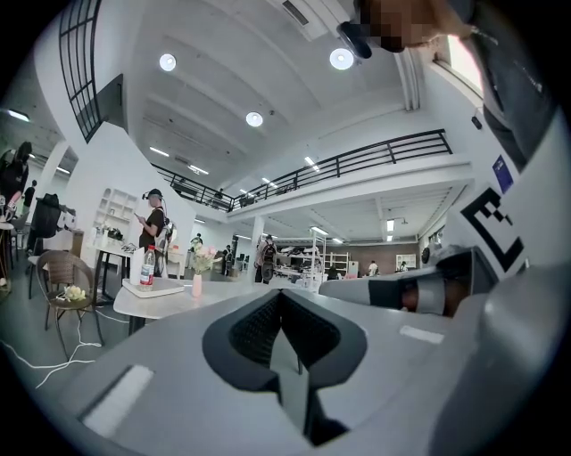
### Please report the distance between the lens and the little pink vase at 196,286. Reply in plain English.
Around 0.63 meters.

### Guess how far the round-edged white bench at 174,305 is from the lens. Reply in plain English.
I'd estimate 0.44 meters.

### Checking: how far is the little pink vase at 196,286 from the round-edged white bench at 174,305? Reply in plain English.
My estimate is 0.19 meters.

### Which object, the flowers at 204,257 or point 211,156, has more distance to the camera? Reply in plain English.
Point 211,156 lies farther out.

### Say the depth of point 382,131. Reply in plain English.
Around 3.41 meters.

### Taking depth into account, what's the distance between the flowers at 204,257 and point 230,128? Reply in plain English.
About 6.20 meters, straight-line.

